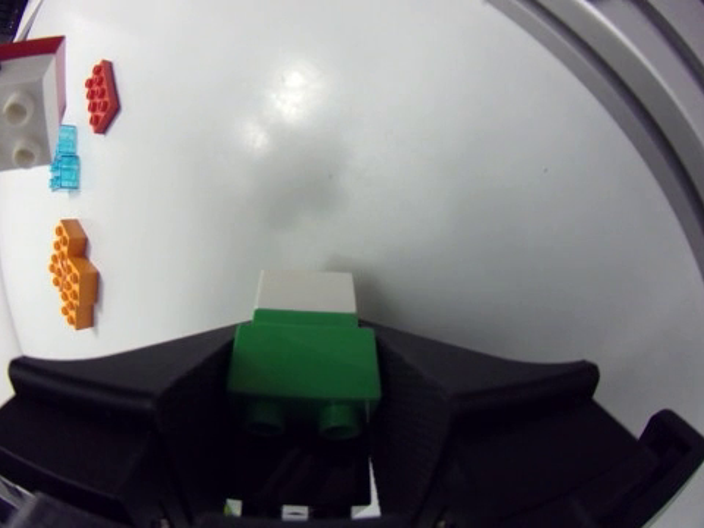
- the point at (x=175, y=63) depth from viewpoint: 15 centimeters
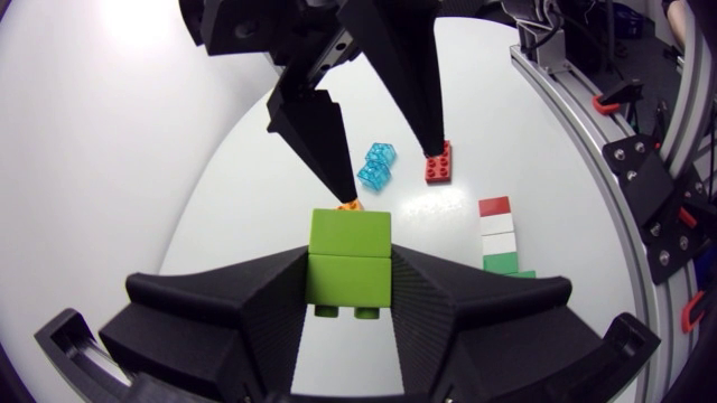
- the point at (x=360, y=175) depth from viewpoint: 34 centimeters
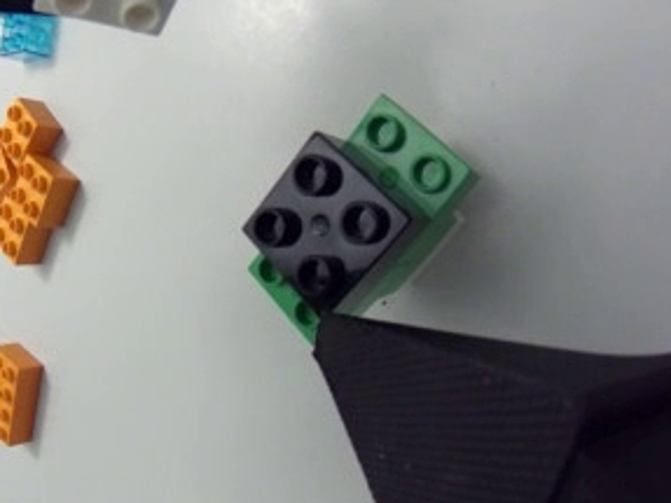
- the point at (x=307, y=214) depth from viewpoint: 12 centimeters
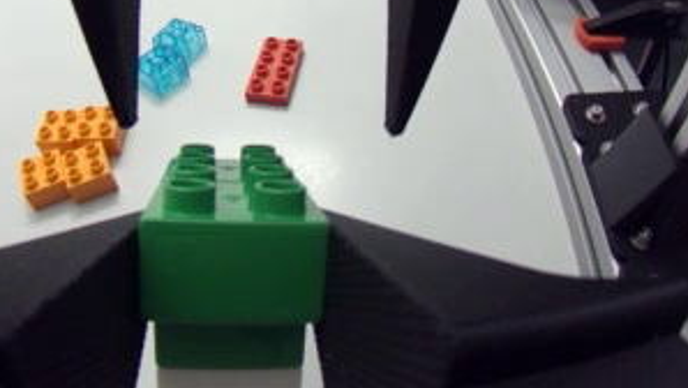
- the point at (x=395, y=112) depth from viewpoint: 14 centimeters
